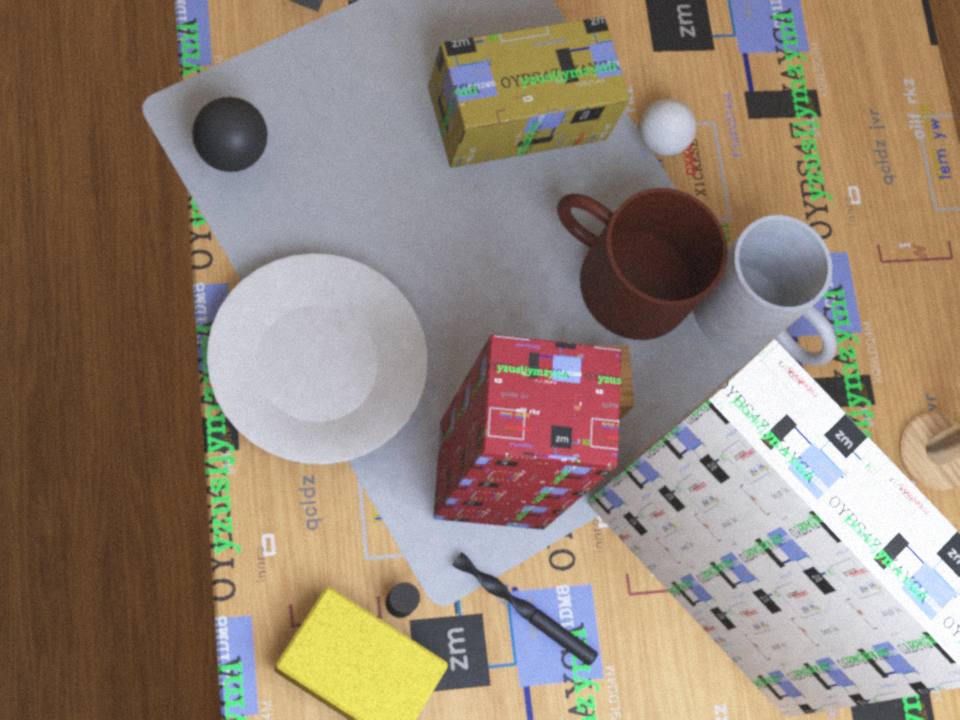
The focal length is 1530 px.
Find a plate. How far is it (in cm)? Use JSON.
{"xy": [317, 358], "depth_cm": 105.2}
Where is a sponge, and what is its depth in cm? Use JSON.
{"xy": [359, 663], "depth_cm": 96.9}
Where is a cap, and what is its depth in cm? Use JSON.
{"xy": [402, 600], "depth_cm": 99.2}
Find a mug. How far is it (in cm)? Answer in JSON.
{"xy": [779, 278], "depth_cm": 111.2}
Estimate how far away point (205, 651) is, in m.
1.775
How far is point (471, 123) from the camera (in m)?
1.049
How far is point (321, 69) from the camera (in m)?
1.119
